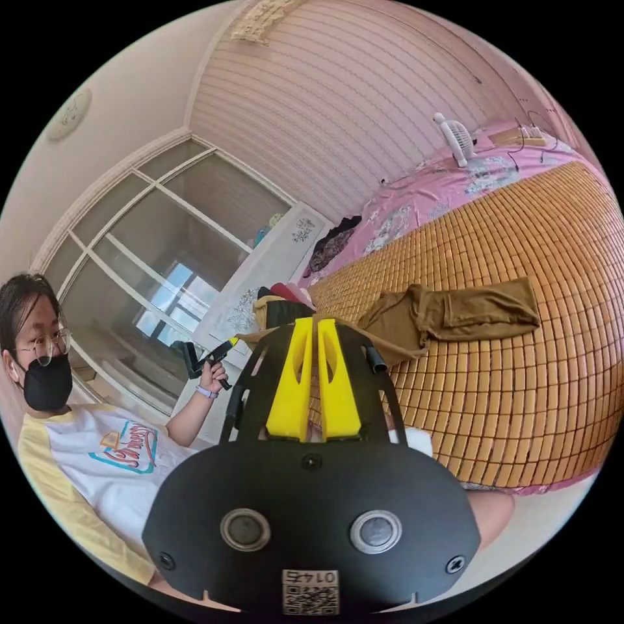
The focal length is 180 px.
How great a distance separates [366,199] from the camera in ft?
4.806

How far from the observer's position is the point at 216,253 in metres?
1.343

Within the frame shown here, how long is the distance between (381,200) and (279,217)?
3.378ft

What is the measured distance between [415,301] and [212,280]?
4.623ft

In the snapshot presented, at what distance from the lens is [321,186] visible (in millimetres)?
1516

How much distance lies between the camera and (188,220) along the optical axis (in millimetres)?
1241

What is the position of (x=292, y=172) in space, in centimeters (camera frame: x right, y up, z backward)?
(-20.7, 144.8, -147.0)

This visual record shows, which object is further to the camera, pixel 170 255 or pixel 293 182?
pixel 293 182

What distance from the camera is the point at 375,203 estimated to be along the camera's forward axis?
1.181 metres

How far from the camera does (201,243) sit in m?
1.292

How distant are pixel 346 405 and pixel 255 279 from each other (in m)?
1.422

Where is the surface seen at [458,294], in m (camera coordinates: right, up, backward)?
(0.324, 0.053, -0.328)

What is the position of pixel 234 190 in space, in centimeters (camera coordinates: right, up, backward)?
(-81.4, 131.7, -151.3)

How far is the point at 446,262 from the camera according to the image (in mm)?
407

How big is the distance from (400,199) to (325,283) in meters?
0.686

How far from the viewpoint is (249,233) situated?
5.137 ft

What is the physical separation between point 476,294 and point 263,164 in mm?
2116

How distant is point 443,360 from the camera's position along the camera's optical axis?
0.294m

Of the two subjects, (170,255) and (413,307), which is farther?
(170,255)

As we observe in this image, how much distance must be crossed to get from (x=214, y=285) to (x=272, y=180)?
4.286 ft

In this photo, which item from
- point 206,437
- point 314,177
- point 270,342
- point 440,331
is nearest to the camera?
point 270,342

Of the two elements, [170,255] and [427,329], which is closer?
[427,329]

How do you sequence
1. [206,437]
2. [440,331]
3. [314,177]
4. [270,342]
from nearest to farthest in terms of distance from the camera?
[270,342]
[440,331]
[206,437]
[314,177]
